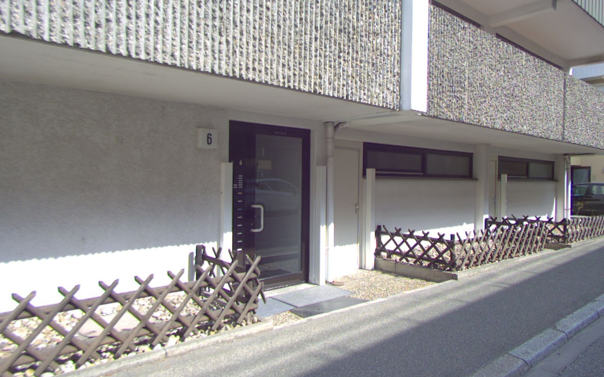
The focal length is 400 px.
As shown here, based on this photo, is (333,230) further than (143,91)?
Yes

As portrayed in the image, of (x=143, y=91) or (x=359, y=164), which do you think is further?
(x=359, y=164)

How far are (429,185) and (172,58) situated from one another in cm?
621

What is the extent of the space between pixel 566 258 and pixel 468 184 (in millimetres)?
2366

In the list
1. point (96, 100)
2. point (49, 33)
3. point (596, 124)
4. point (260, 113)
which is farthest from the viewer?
point (596, 124)

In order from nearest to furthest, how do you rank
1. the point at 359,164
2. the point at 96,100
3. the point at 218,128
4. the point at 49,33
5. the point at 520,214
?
the point at 49,33
the point at 96,100
the point at 218,128
the point at 359,164
the point at 520,214

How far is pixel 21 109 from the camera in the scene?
3605mm

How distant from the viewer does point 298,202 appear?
6.16 meters

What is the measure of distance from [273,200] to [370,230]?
171 cm

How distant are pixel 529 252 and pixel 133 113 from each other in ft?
23.1

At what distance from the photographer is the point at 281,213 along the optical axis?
6521 mm

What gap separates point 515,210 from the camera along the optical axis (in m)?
10.3

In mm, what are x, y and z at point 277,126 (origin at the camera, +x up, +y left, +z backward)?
(815, 326, -5426)

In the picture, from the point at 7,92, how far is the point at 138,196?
4.73ft

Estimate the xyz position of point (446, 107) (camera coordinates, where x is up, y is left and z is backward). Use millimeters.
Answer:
(1013, -1885, -5186)

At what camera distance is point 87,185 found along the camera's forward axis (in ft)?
12.9

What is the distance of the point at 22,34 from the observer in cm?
233

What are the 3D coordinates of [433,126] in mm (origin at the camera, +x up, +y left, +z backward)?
(963, -2120, -6406)

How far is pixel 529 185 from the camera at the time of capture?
10.9 metres

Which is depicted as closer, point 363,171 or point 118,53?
point 118,53

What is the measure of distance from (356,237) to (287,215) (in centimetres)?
128

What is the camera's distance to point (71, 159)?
384cm

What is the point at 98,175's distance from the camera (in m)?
4.01
